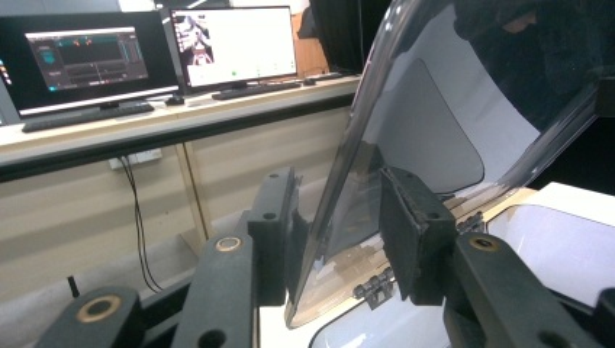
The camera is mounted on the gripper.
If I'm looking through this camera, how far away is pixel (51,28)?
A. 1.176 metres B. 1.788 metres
A
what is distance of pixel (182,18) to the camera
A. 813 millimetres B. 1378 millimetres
B
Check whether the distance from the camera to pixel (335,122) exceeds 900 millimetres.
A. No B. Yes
B
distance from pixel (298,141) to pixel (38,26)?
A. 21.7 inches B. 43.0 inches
B
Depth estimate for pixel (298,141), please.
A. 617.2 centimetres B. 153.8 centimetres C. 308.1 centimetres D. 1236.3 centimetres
B
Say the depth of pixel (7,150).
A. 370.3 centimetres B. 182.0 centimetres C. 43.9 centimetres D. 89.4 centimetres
D
